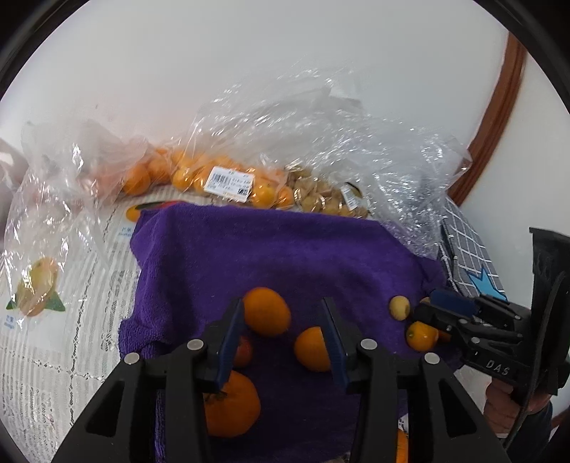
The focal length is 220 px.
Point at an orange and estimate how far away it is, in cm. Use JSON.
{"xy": [266, 312], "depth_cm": 13.9}
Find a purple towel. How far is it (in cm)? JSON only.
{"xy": [285, 256], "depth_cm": 22.2}
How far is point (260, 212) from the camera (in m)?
0.214
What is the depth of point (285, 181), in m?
0.292
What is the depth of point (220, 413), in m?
0.080
